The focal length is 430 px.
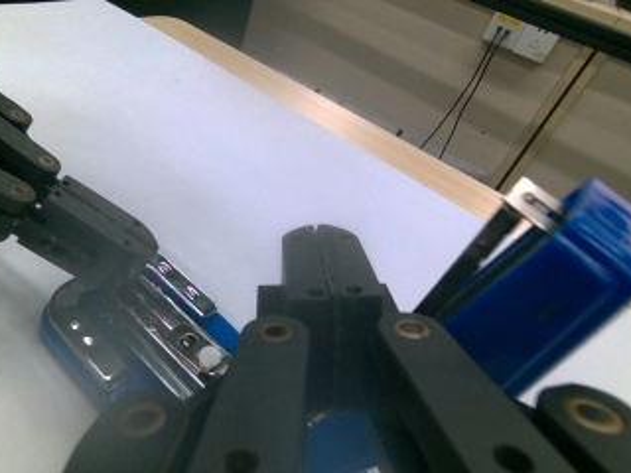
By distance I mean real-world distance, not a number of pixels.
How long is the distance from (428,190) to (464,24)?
1.091 meters

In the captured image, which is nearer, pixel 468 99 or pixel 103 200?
pixel 103 200

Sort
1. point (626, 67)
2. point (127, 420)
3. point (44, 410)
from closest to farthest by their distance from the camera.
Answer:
point (127, 420) < point (44, 410) < point (626, 67)

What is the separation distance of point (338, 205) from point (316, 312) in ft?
0.666

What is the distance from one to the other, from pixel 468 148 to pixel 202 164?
124.2cm

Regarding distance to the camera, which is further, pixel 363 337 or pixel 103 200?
pixel 103 200

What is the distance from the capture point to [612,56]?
109.6cm

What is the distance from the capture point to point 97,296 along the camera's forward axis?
0.504ft

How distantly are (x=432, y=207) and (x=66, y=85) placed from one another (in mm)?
275

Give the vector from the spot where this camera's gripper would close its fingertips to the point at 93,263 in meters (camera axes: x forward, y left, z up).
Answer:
(0.029, 0.076, -0.001)

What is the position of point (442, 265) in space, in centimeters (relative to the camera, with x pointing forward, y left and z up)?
(26.2, -7.5, -1.7)

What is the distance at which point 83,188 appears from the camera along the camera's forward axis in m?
0.145

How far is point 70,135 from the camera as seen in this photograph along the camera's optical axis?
0.251 meters

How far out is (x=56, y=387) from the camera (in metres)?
0.145

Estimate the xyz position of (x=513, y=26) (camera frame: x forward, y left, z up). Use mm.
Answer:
(1160, -513, 548)

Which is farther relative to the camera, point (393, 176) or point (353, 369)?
point (393, 176)

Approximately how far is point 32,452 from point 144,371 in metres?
0.042

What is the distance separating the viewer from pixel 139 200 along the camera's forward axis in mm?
227

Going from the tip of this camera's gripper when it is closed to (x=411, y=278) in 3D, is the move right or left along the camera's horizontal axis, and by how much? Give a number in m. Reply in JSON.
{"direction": "right", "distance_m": 0.054}

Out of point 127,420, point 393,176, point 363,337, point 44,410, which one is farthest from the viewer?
point 393,176

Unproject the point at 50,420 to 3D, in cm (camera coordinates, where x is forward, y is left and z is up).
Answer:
(13.7, 9.0, -6.3)

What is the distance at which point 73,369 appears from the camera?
0.147 m

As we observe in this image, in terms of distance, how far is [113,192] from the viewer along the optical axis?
0.226 meters

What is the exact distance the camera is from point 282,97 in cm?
42.3

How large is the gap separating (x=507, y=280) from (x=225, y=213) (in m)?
0.188

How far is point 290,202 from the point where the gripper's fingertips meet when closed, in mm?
156

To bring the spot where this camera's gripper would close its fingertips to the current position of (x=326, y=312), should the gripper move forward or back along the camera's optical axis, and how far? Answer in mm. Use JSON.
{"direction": "back", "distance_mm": 36}
